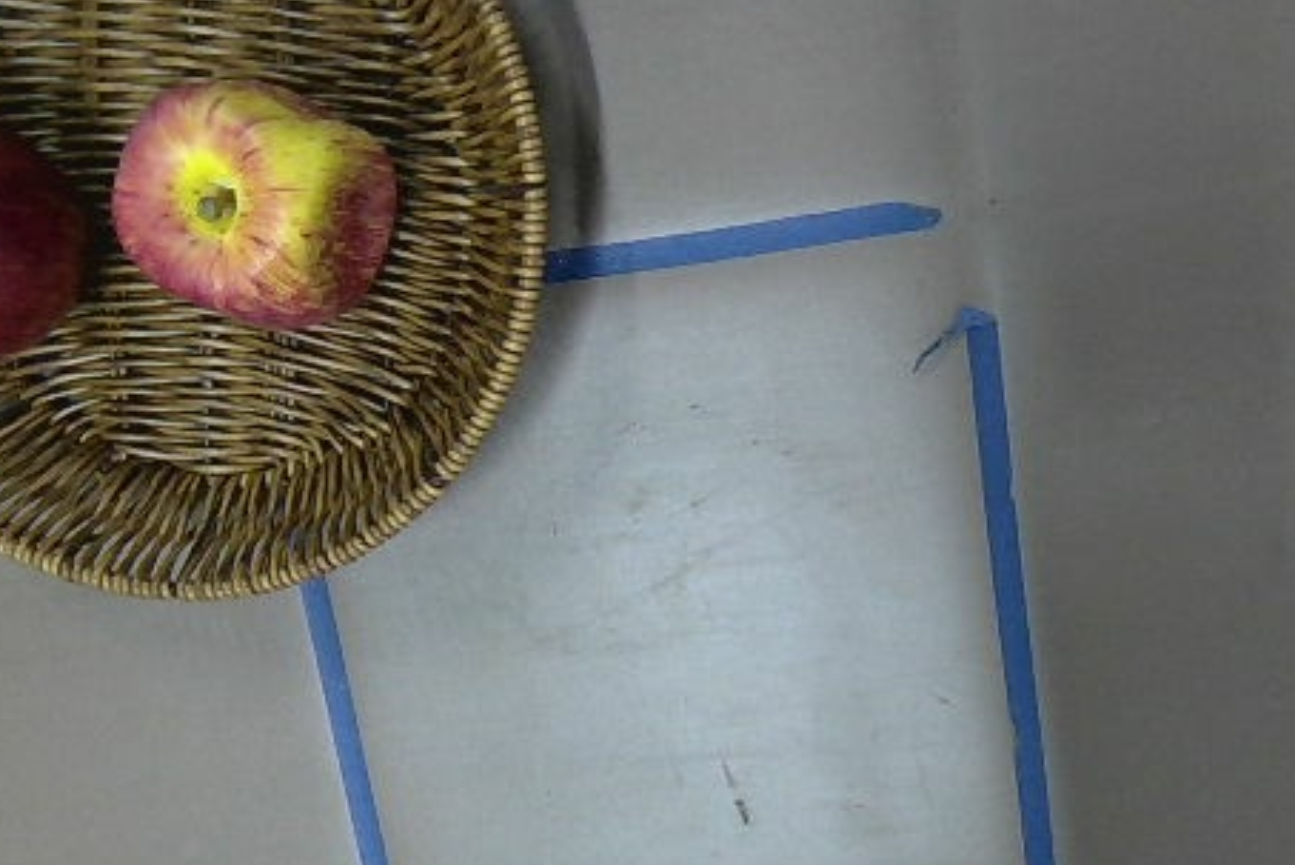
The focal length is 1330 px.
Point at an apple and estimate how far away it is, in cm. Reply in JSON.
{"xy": [258, 201], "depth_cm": 35.9}
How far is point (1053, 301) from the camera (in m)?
0.418
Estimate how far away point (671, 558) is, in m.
0.448
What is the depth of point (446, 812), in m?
0.477
